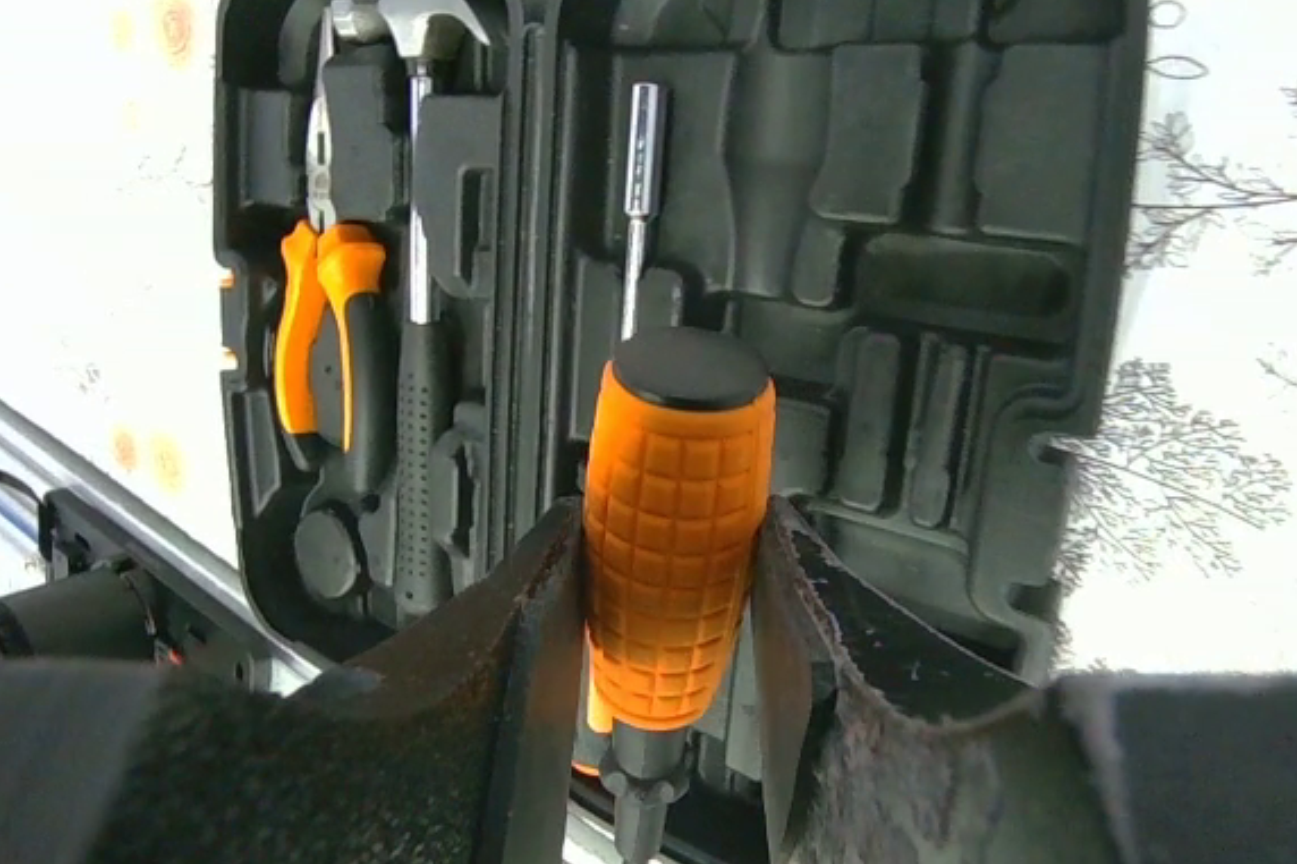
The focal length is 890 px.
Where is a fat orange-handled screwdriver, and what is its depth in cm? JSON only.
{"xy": [679, 463], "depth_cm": 11.6}
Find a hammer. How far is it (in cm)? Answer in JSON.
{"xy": [418, 10], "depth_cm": 26.2}
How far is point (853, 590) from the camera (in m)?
0.104
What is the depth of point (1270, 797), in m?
0.033
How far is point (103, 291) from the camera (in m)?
0.440
